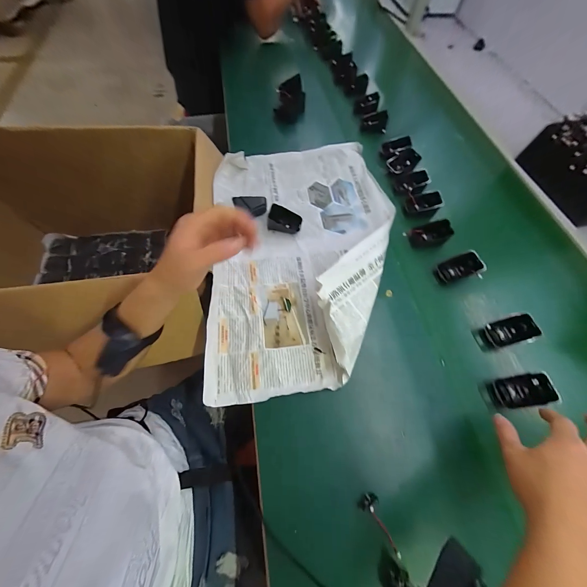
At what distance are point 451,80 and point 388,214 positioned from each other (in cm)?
106.0

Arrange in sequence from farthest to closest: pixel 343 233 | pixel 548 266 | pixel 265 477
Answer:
1. pixel 548 266
2. pixel 343 233
3. pixel 265 477

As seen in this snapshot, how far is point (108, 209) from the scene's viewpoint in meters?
0.742

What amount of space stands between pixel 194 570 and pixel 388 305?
1.687 ft

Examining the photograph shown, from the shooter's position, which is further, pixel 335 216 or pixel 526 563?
pixel 335 216

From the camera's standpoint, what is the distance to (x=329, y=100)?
83.2 centimetres

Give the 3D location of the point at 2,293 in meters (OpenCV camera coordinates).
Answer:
(-0.399, 0.000, 0.338)

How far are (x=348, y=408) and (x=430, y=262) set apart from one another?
1.066 ft

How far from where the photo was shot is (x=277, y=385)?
372 mm

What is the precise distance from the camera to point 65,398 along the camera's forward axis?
33.0 centimetres

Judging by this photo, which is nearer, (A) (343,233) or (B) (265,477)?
(B) (265,477)

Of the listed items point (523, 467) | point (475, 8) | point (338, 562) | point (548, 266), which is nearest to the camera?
point (523, 467)

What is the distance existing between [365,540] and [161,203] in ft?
2.787

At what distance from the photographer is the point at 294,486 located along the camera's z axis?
38.1 centimetres

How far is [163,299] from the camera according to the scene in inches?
11.96

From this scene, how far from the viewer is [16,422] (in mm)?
247

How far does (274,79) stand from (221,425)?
131.5 cm

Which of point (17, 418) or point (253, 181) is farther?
point (253, 181)

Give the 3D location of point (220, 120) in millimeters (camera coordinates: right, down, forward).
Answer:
(-280, -663, 947)

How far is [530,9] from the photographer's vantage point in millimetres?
968

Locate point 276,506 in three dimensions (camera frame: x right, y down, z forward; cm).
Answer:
(-2.6, 32.4, 37.5)

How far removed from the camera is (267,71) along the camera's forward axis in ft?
3.529

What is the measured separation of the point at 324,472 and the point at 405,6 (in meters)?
1.591
